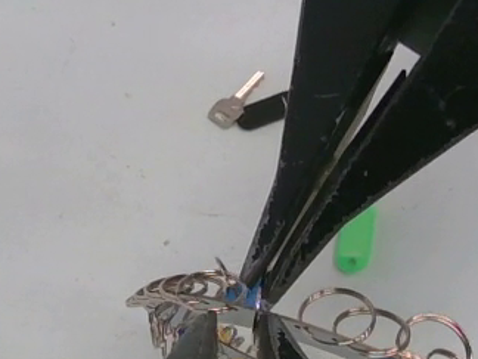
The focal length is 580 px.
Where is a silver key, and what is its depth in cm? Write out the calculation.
Position in the image: (226, 111)
Edge pixels: (214, 123), (263, 74)
Size in the image = sqrt((263 - 214)**2 + (123 - 74)**2) = 69 px
Real size ~ 5.2 cm
Distance from the camera = focal length * real size / size in the image = 580 * 5.2 / 69 = 43.7 cm
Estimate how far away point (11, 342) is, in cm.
38.2
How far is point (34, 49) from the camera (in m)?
0.486
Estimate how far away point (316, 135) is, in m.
0.124
